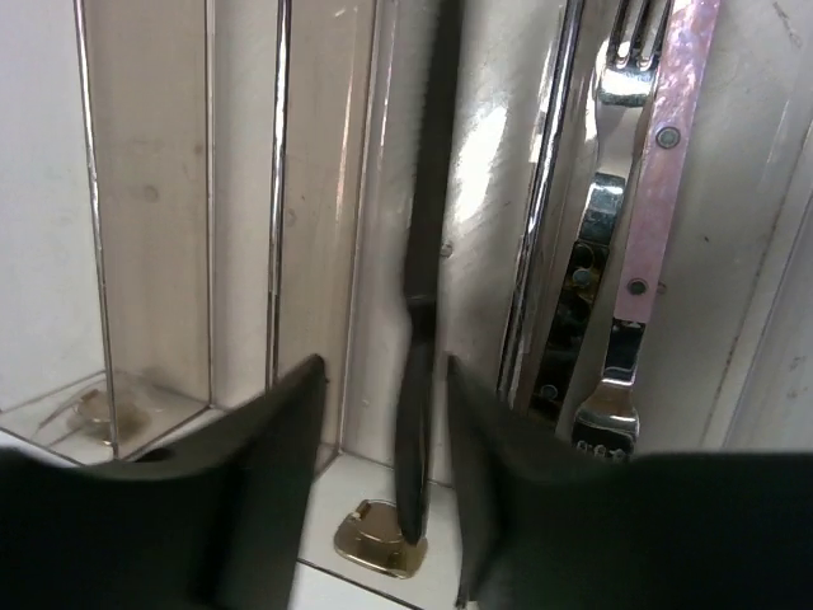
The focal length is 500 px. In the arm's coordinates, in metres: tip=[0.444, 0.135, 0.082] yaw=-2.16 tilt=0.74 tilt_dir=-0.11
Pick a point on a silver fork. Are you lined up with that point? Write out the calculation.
Silver fork: pixel (625, 75)
Where the gripper would land if lowered straight down: (453, 318)
Offset right in the image ~ 0.058 m
Offset up in the image ~ 0.087 m
Image right, in the arm's axes = (cos(yaw), sin(yaw)) = (cos(-2.16), sin(-2.16)) = (-0.556, -0.831)
Image up, in the arm's axes = (-sin(yaw), cos(yaw)) = (0.831, -0.556)
Move = offset right * image right + offset up * image up = 0.058 * (-0.556, -0.831) + 0.087 * (0.831, -0.556) = (0.040, -0.097) m
New position = tip + move = (0.444, 0.135) + (0.040, -0.097) = (0.484, 0.038) m
Length of the move = sqrt(0.040**2 + (-0.097)**2) = 0.105 m
Lined up (within 0.02 m)? 0.105 >= 0.02, so no
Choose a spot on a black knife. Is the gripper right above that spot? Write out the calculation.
Black knife: pixel (422, 259)
Where the gripper would land if lowered straight down: (453, 318)
Offset right in the image ~ -0.013 m
Offset up in the image ~ 0.024 m
Image right, in the arm's axes = (cos(yaw), sin(yaw)) = (cos(-2.16), sin(-2.16)) = (-0.556, -0.831)
Image up, in the arm's axes = (-sin(yaw), cos(yaw)) = (0.831, -0.556)
Move = offset right * image right + offset up * image up = -0.013 * (-0.556, -0.831) + 0.024 * (0.831, -0.556) = (0.027, -0.003) m
New position = tip + move = (0.444, 0.135) + (0.027, -0.003) = (0.471, 0.132) m
Length of the move = sqrt(0.027**2 + (-0.003)**2) = 0.027 m
Lined up (within 0.02 m)? 0.027 >= 0.02, so no
